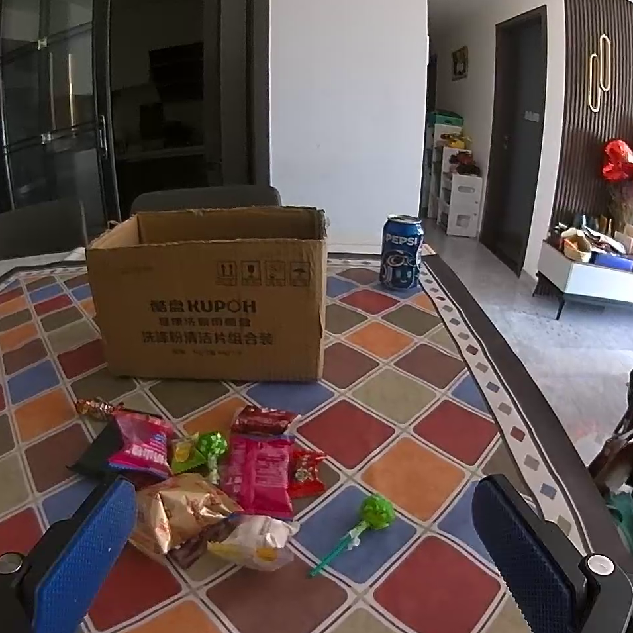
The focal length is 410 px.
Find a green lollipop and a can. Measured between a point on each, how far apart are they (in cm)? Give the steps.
Green lollipop: at (365, 522), depth ≈ 26.1 cm
Can: at (401, 249), depth ≈ 58.1 cm
Difference across the image ≈ 29.0 cm
Depth difference = 58.1 - 26.1 = 32.0 cm
Straight-line distance = √(difference across the image² + depth difference²) = √(29.0² + 32.0²) = 43.2 cm
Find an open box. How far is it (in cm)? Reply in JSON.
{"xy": [209, 295], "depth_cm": 36.0}
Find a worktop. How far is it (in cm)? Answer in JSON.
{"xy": [432, 462], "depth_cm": 32.3}
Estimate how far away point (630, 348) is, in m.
1.877
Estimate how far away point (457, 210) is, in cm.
339.8
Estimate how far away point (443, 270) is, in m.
0.698
